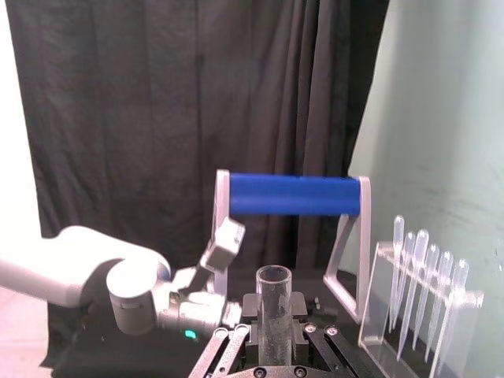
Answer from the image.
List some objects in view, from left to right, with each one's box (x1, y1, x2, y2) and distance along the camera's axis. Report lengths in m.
- black curtain: [6, 0, 386, 268]; 1.209 m
- clear acrylic rack: [358, 242, 484, 378]; 0.390 m
- clear plastic pipette: [389, 215, 405, 332]; 0.488 m
- clear plastic pipette: [392, 232, 416, 329]; 0.472 m
- clear plastic pipette: [397, 229, 429, 361]; 0.446 m
- clear plastic pipette: [413, 244, 439, 350]; 0.425 m
- clear plastic pipette: [424, 251, 454, 361]; 0.400 m
- clear plastic pipette: [438, 260, 469, 373]; 0.378 m

